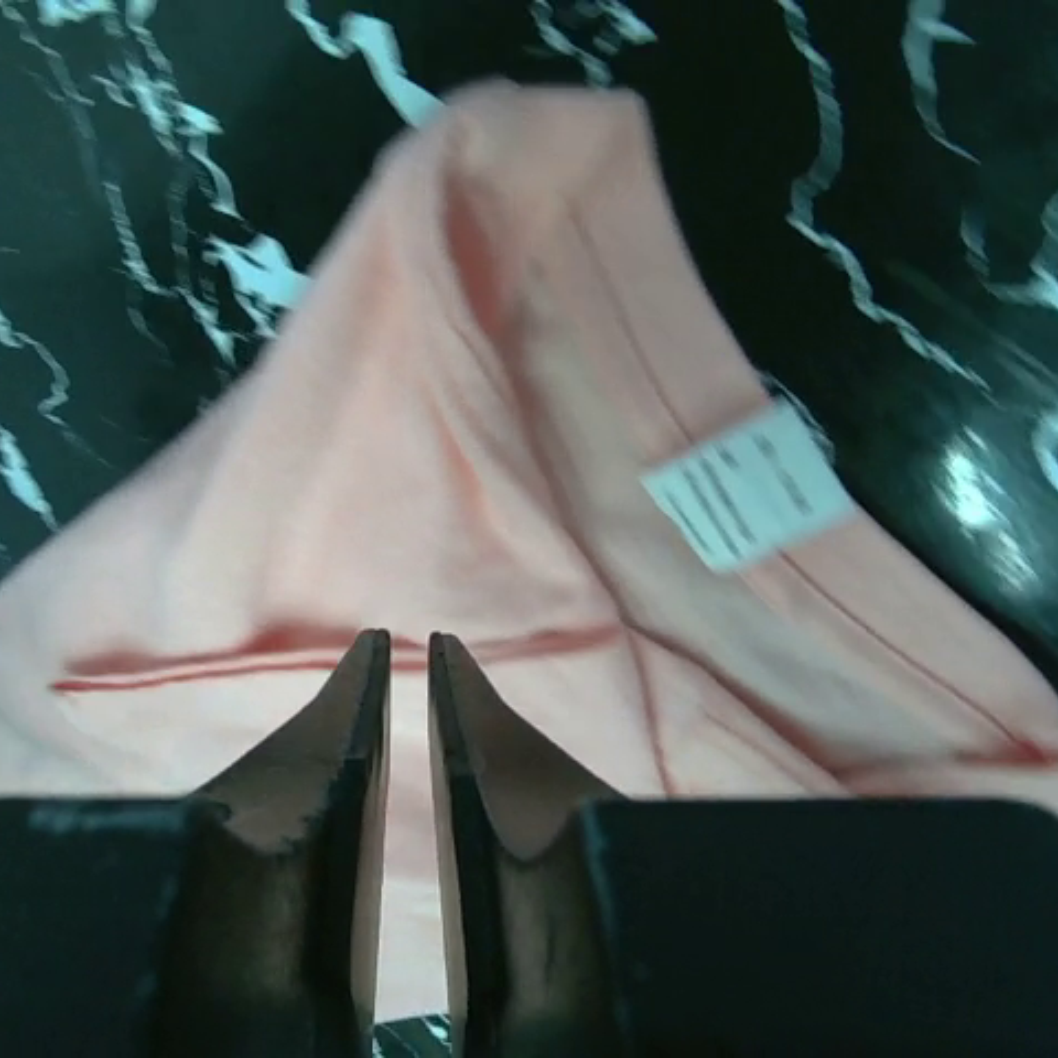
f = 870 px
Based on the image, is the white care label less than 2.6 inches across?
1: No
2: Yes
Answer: 2
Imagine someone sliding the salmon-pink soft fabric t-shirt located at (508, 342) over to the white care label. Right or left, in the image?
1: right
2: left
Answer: 1
